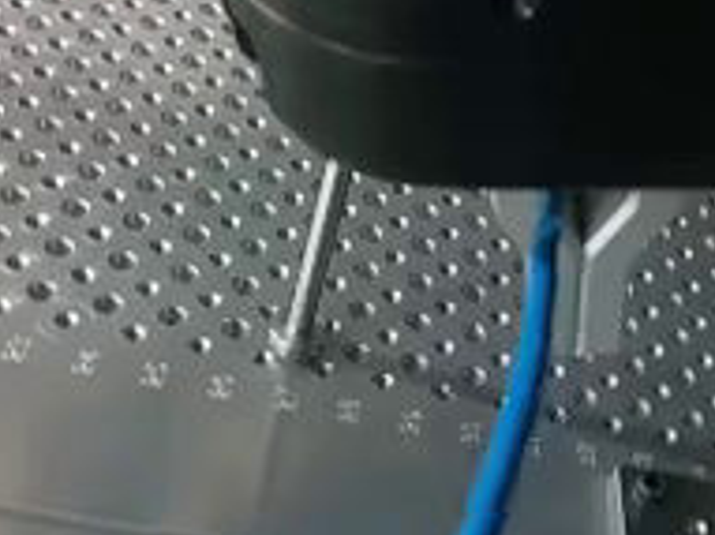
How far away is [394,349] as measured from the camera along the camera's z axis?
38.4 cm

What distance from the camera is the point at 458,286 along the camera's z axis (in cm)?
41.3

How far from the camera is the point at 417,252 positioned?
0.424 meters

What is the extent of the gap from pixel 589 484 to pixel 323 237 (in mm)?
117

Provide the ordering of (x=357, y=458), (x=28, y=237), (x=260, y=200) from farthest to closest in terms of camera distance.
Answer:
(x=260, y=200), (x=28, y=237), (x=357, y=458)

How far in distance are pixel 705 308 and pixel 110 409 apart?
0.745 ft

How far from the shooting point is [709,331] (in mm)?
424

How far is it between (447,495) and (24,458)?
121 mm

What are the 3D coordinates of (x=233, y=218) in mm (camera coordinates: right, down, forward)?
(-44, -17, 415)

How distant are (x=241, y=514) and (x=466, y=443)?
0.252 ft

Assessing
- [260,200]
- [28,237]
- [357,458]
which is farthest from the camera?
[260,200]

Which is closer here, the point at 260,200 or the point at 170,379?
the point at 170,379

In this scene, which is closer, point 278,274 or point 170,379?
point 170,379

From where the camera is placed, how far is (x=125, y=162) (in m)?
0.426

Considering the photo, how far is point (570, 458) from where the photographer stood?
0.365 metres

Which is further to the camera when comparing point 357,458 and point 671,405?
point 671,405

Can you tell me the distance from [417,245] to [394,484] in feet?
0.368

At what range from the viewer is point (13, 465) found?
1.064 feet

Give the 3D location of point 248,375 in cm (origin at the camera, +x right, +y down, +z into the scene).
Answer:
(-3.4, 3.4, 36.3)

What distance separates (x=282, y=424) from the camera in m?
0.353

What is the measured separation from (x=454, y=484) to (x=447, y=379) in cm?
4.2

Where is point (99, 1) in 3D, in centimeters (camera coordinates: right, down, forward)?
(-10.6, -11.1, 49.1)

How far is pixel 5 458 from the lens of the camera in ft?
1.069
